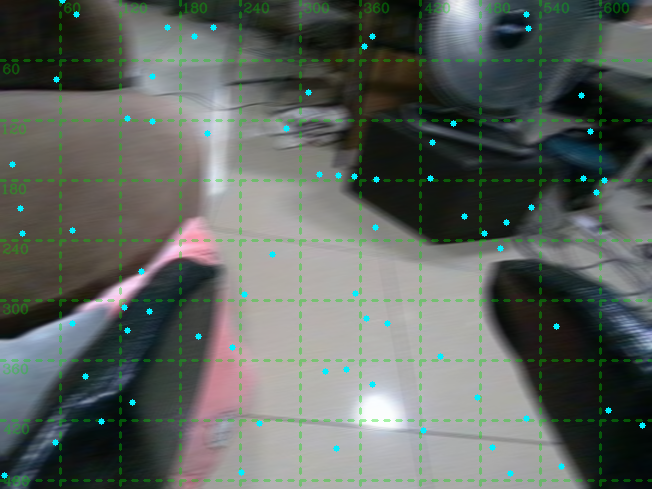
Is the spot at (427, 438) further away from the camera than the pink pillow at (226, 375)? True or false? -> true
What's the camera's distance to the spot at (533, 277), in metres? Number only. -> 0.086
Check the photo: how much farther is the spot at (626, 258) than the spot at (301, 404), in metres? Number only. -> 0.690
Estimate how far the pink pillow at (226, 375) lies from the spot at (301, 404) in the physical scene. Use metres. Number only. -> 0.226
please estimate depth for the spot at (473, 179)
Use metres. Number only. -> 1.188
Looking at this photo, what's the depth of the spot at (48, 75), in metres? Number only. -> 0.867
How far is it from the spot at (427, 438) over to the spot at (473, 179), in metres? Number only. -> 0.708
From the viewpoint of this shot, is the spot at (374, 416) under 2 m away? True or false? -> true
